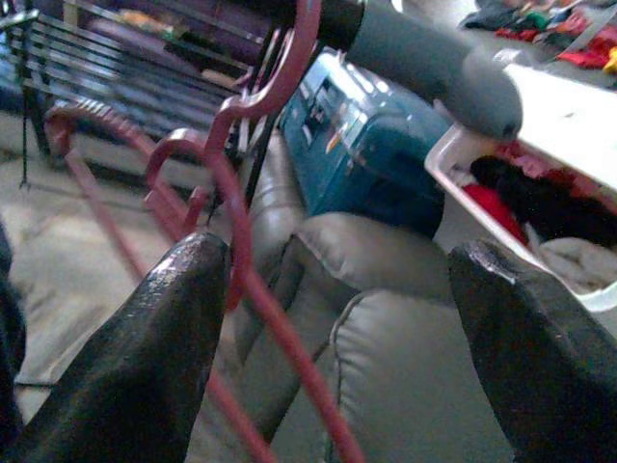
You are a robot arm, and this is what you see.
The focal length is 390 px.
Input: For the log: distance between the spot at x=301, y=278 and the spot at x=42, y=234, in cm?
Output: 85.8 centimetres
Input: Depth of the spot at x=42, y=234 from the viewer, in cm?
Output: 109.5 centimetres
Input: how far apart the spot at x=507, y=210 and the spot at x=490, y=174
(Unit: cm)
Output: 6.6 centimetres
